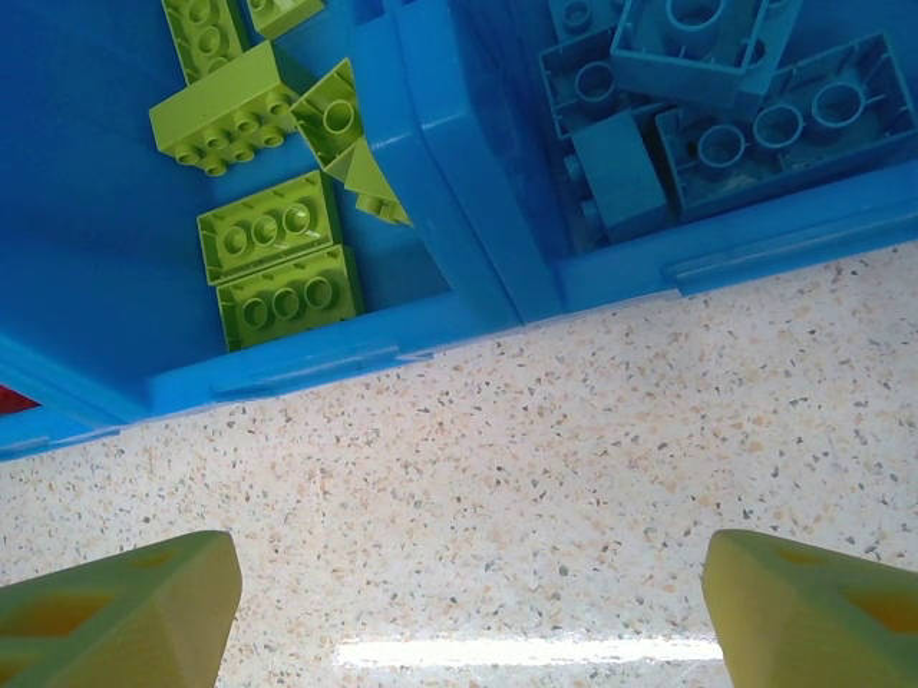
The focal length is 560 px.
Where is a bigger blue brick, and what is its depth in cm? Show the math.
Position in the image: (680, 50)
Endpoints: (611, 54), (755, 54)
Apparent size = 755 − 611 = 144 px
Physical size ≈ 3.7 cm
Distance from the camera = focal length × physical size ÷ apparent size = 560 × 3.7 ÷ 144 = 14.4 cm
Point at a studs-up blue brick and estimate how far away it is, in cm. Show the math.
Position in the image: (610, 168)
Endpoints: (578, 195), (652, 166)
Apparent size = √((652 − 578)² + (195 − 166)²) = 79 px
Physical size ≈ 2.4 cm
Distance from the camera = focal length × physical size ÷ apparent size = 560 × 2.4 ÷ 79 = 17.0 cm
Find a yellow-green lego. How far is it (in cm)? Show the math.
Position in the image: (231, 113)
Endpoints: (168, 154), (308, 71)
Apparent size = √((308 − 168)² + (154 − 71)²) = 163 px
Physical size ≈ 6.8 cm
Distance from the camera = focal length × physical size ÷ apparent size = 560 × 6.8 ÷ 163 = 23.4 cm
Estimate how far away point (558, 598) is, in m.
0.209
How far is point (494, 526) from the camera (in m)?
0.218
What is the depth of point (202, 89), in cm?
22.3
